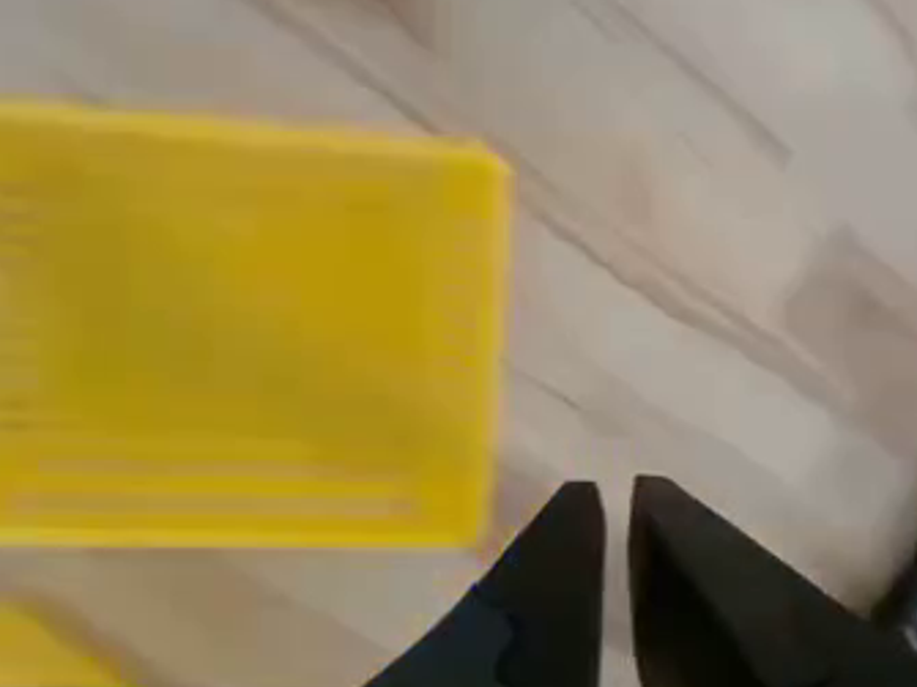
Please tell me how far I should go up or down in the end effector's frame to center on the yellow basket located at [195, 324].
down: 1.3 in
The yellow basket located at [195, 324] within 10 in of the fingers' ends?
yes
